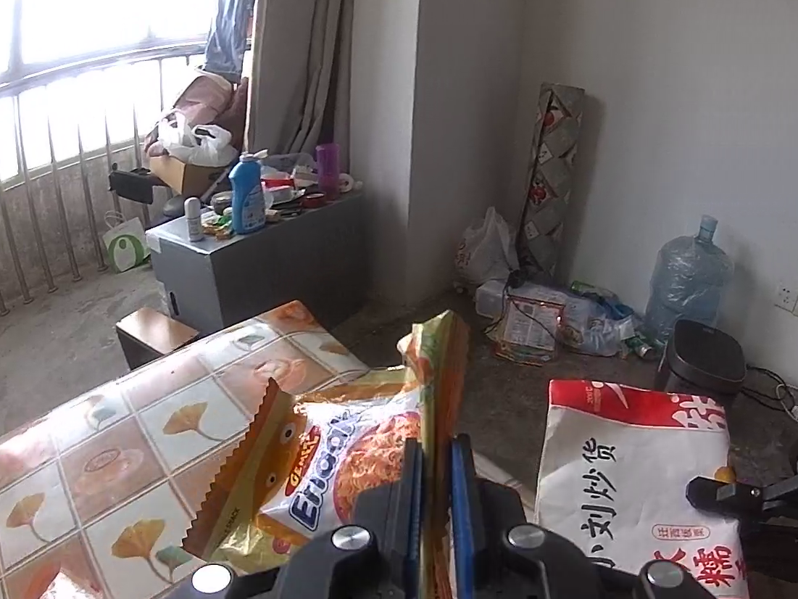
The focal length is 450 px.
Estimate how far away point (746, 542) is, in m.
0.20
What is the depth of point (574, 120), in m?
1.29
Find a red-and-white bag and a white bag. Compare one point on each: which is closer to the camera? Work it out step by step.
Red-and-white bag: pixel (624, 451), depth ≈ 21.6 cm
White bag: pixel (487, 254), depth ≈ 150.4 cm
Compare the depths: 21.6 < 150.4
Closer to the camera: red-and-white bag
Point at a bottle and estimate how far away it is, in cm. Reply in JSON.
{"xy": [692, 271], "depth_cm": 116.8}
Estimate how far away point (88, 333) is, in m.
1.30
